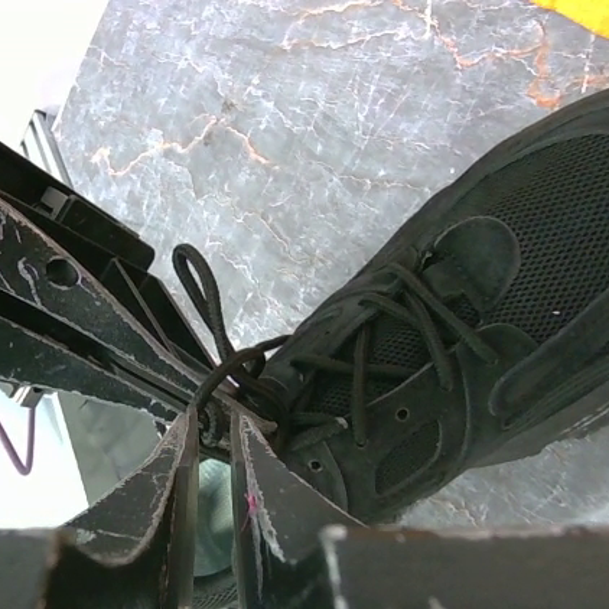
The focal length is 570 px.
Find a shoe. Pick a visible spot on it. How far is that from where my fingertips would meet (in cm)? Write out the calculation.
Where the fingertips would meet: at (215, 426), depth ~ 14.9 cm
Shoe: at (515, 318), depth ~ 16.8 cm
Forward = object depth - fingertip depth = 16.8 - 14.9 = 1.9 cm
Right of the fingertips ~ 9.0 cm
Down from the fingertips ~ -3.0 cm
Total distance = sqrt(forward**2 + right**2 + down**2) = sqrt(1.9**2 + 9.0**2 + (-3.0)**2) = 9.7 cm
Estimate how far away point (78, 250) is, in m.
0.183
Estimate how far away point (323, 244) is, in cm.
31.9
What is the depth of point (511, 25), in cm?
24.9
